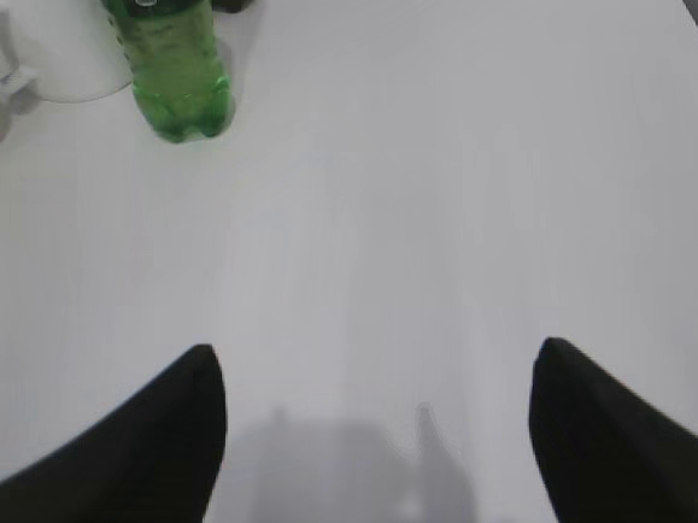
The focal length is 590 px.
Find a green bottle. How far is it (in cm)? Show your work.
Pixel: (164, 33)
Edge pixels: (133, 72), (218, 53)
Span in the image = sqrt((218 - 133)^2 + (72 - 53)^2) = 87 px
Real span ≈ 4.3 cm
Depth = focal length * real span / span in the image = 590 * 4.3 / 87 = 29.2 cm
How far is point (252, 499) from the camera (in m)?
0.236
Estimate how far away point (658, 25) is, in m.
0.428
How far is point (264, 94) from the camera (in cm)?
37.1
